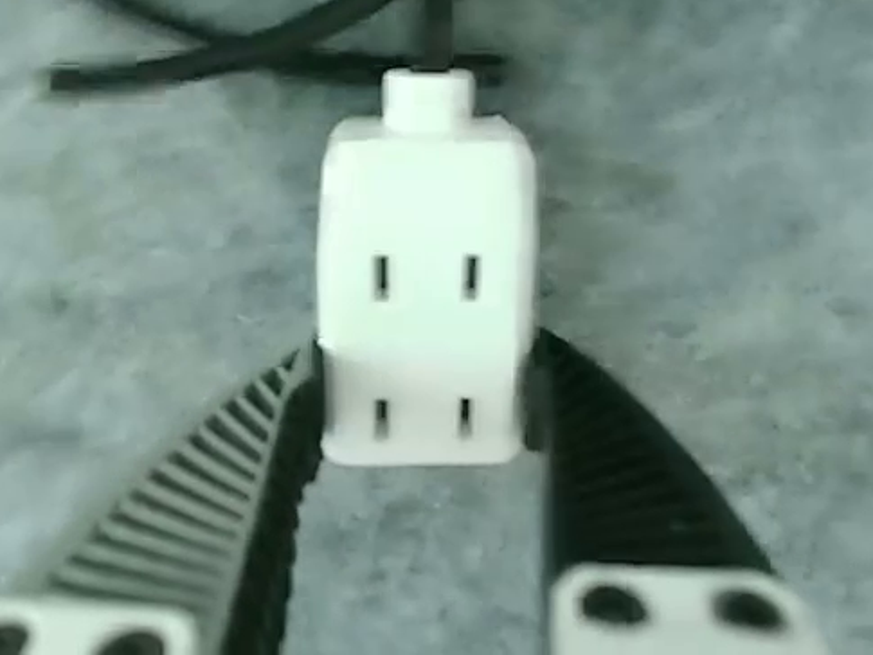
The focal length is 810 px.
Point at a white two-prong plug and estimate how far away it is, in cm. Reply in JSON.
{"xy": [427, 240], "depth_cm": 9.6}
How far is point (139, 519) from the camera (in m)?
0.084
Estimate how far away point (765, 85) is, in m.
0.127
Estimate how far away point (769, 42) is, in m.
0.125
